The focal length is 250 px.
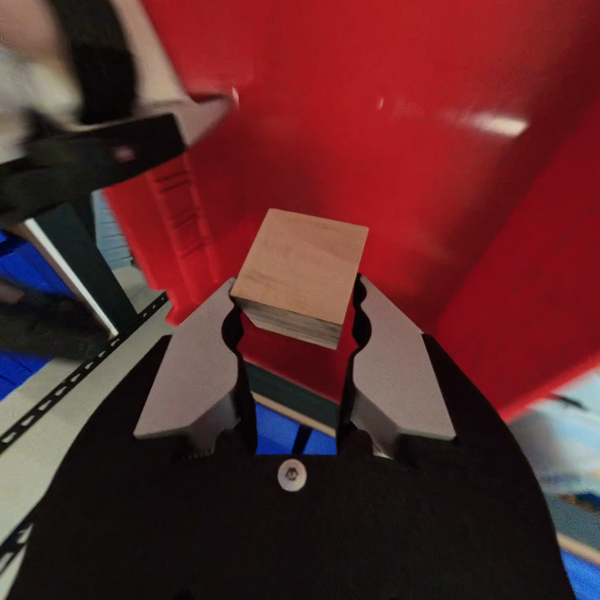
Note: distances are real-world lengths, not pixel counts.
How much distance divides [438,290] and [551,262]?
84mm

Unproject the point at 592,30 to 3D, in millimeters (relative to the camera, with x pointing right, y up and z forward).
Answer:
(112, 103, 96)

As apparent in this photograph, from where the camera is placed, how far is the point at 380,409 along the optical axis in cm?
6.6

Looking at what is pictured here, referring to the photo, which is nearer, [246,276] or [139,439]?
[139,439]

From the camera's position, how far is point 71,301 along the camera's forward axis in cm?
14.2

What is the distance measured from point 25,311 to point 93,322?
0.034m

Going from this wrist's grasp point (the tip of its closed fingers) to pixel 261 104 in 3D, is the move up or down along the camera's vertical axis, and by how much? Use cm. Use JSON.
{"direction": "up", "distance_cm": 11.1}

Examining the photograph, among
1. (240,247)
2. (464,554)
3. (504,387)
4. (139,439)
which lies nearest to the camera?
(464,554)

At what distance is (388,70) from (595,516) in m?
0.697

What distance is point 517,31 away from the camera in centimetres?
10.4

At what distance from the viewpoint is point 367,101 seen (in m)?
0.139

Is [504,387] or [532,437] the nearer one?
[504,387]

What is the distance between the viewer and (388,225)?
176mm

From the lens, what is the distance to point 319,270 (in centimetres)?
11.3

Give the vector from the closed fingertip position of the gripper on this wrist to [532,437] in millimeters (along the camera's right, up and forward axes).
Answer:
(463, -287, 347)

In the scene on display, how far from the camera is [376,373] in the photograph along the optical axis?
0.250ft

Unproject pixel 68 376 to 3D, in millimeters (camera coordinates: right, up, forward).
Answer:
(-475, -157, 517)

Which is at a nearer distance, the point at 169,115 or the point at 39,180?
the point at 39,180

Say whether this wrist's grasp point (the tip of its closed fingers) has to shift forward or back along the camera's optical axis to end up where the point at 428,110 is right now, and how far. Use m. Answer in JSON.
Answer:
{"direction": "back", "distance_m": 0.022}

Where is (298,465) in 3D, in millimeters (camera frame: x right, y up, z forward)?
(0, -34, 52)

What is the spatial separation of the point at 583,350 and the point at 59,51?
0.188 m

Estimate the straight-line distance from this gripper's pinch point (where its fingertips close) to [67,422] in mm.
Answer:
625

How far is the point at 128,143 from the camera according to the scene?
0.307 feet

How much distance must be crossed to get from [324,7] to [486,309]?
17.4cm

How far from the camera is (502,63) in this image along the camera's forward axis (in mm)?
111

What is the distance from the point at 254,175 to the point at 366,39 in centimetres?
10.3

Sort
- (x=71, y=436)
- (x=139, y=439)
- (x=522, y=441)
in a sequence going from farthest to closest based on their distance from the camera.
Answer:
1. (x=522, y=441)
2. (x=71, y=436)
3. (x=139, y=439)
